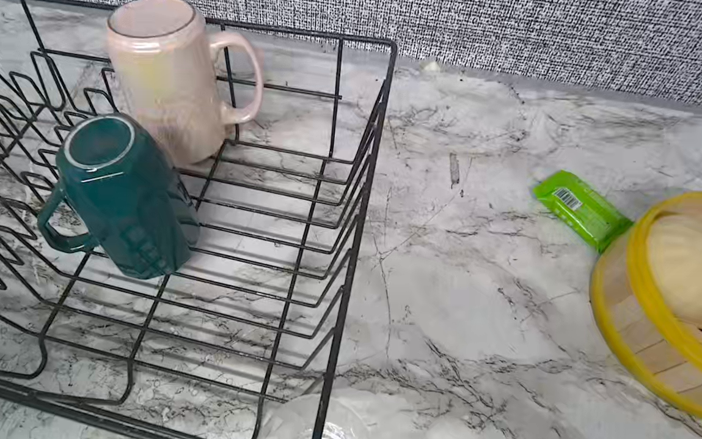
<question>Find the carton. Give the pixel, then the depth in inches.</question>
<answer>not in this picture</answer>
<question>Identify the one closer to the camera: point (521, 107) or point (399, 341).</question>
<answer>point (399, 341)</answer>
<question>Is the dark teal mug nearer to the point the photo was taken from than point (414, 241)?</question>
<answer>yes</answer>
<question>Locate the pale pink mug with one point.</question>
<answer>(168, 83)</answer>
